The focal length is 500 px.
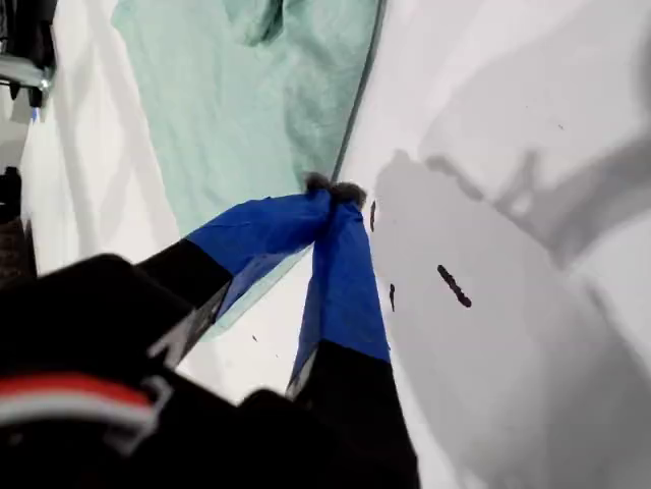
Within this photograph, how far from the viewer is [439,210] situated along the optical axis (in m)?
0.187

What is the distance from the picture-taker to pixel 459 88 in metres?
0.178

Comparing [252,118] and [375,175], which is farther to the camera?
[252,118]

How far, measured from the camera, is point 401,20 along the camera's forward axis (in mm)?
194

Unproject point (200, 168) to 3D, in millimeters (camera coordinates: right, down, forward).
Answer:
(-75, -47, 308)

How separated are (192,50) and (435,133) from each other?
181 mm

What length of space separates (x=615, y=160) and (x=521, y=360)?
0.069 meters

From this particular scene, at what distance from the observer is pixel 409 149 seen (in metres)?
0.195

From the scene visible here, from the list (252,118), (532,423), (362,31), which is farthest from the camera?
(252,118)

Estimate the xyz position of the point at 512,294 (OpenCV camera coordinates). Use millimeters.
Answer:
(64, 17, 169)

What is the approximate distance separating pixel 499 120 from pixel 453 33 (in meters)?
0.038

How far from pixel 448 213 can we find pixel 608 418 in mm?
82

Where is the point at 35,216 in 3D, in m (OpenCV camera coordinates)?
(-0.379, -0.037, 0.665)

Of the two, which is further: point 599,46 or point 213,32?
point 213,32

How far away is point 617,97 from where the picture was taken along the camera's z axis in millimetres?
142

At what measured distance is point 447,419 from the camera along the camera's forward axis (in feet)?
0.628

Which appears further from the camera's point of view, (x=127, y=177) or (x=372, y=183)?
(x=127, y=177)

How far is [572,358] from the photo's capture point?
156 mm

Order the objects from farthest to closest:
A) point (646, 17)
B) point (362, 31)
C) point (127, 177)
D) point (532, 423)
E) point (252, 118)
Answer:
point (127, 177) > point (252, 118) > point (362, 31) > point (532, 423) > point (646, 17)

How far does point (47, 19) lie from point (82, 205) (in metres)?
0.260

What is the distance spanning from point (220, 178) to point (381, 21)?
0.134m

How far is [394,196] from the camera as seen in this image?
0.664 ft

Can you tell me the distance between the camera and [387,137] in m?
0.203
